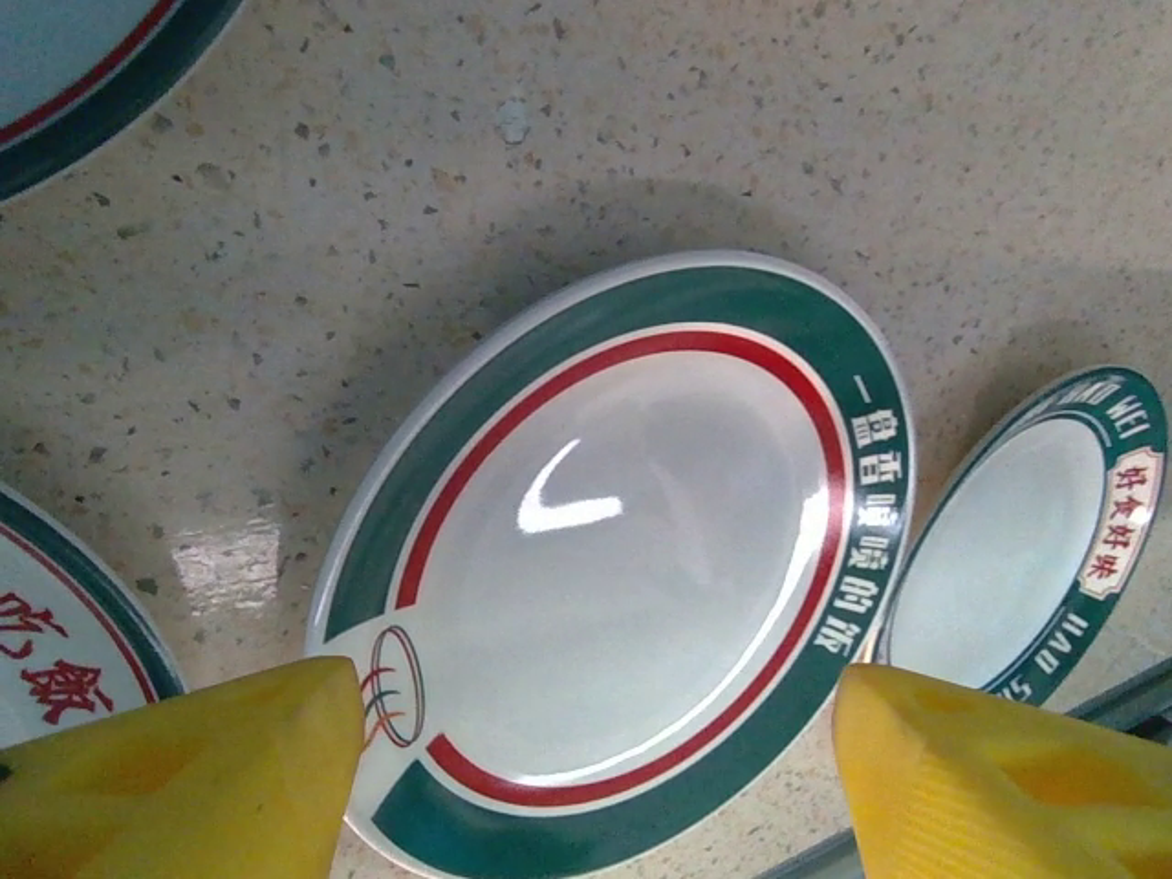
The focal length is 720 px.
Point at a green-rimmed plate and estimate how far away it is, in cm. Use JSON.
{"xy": [612, 563], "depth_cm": 19.4}
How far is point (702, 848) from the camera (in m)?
0.266
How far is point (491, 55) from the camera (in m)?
0.134
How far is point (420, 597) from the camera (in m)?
0.166
